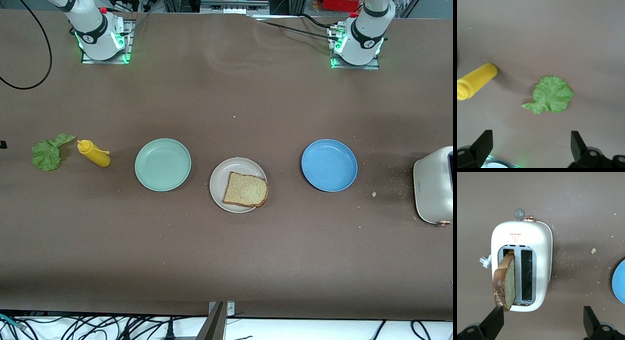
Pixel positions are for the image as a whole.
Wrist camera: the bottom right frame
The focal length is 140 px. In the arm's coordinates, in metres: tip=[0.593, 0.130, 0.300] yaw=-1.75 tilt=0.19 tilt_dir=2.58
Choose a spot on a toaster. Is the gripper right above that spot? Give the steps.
Toaster: pixel (540, 242)
Spot straight below the gripper: (555, 252)
Offset right in the picture ~ -0.025 m
Offset up in the picture ~ 0.059 m
Picture right, in the arm's axes = (cos(yaw), sin(yaw)) = (cos(-1.75), sin(-1.75)) = (-0.178, -0.984)
Picture up, in the arm's axes = (-sin(yaw), cos(yaw)) = (0.984, -0.178)
Move = offset right * picture right + offset up * picture up = -0.025 * (-0.178, -0.984) + 0.059 * (0.984, -0.178) = (0.063, 0.014) m
New position = tip + move = (0.593, 0.130) + (0.063, 0.014) = (0.656, 0.144) m
Length of the move = sqrt(0.063**2 + 0.014**2) = 0.065 m
Lined up (within 0.02 m)? 0.065 >= 0.02, so no
